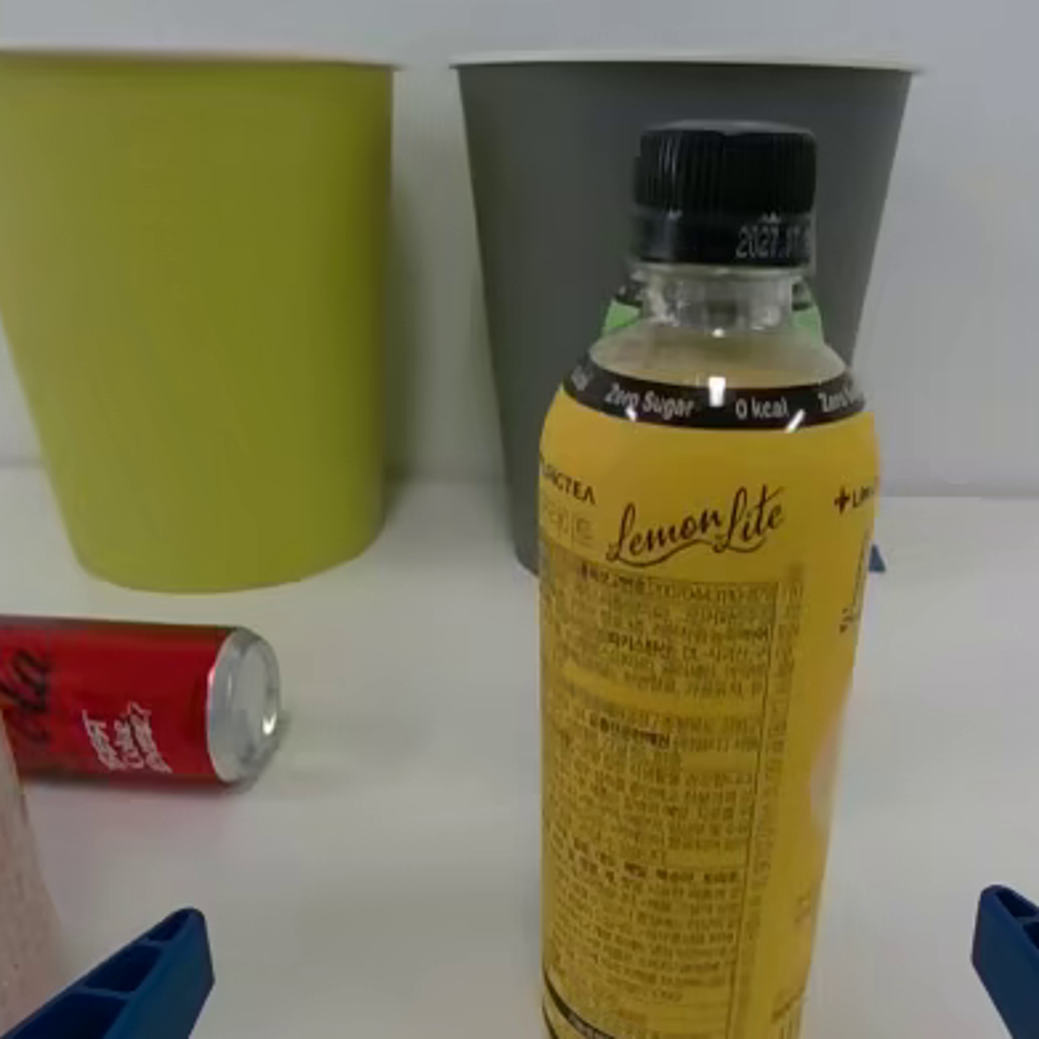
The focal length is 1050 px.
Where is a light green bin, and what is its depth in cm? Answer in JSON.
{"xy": [187, 306], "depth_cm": 43.5}
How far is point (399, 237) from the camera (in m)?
0.581
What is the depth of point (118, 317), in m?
0.432
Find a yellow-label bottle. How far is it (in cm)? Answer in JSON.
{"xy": [694, 702], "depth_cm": 18.5}
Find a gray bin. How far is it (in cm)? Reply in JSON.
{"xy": [559, 280], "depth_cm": 43.2}
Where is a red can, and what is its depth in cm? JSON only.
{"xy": [126, 697], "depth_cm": 33.5}
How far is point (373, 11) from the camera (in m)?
0.528
